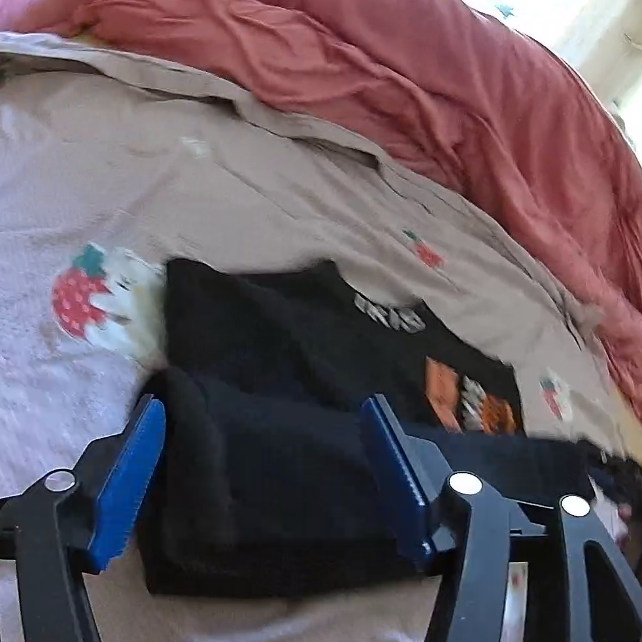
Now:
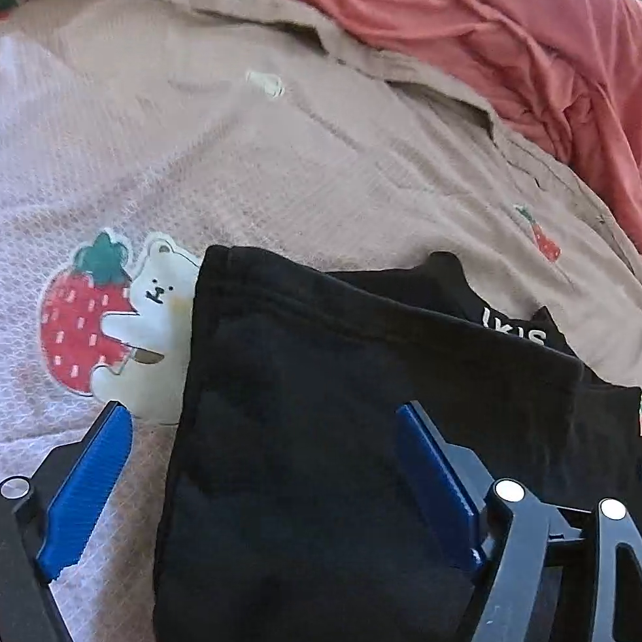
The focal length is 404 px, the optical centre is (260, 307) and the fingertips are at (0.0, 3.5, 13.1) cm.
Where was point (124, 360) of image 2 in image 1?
[107, 321]
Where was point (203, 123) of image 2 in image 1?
[151, 176]
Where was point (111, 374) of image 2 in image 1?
[99, 329]
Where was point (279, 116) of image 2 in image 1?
[205, 171]
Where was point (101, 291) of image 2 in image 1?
[90, 281]
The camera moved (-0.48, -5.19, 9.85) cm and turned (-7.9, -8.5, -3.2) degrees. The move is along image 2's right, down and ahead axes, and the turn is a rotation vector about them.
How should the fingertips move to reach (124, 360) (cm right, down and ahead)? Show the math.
Same point in image 1: (107, 321)
Lens distortion: small
With the camera's turn undone = (107, 321) rotated by (7.9, 8.5, 3.2) degrees = (173, 259)
Parallax in y = 259 − 360 = -101 px
Pixels from centre = 259 − 307 = -48 px
Depth = (focal length × move down − pixels from centre × move ahead) / parallax = (404 × (-5.19) − (-48) × 9.85) / (-101) = (-2096.76 − (-472.8)) / (-101) = -1623.96 / (-101) = 16.1 cm
Right of the camera ≈ -5.7 cm
Down from the camera ≈ 2.2 cm
Offset = (right, down, depth) − fingertips = (-5.7, 2.2, 16.1) − (0.0, 3.5, 13.1) = (-5.7, -1.3, 3.0) cm
Would closing now pinch that exact spot? no
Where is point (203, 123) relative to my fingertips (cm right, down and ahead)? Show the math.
Same point in image 1: (151, 176)
Lens distortion: too large to triangulate
Depth ≈ 23.2 cm
Right of the camera ≈ -3.5 cm
Down from the camera ≈ -11.5 cm
Offset = (right, down, depth) − fingertips = (-3.5, -11.5, 23.2) − (0.0, 3.5, 13.1) = (-3.5, -15.0, 10.1) cm
Would closing now pinch that exact spot? no
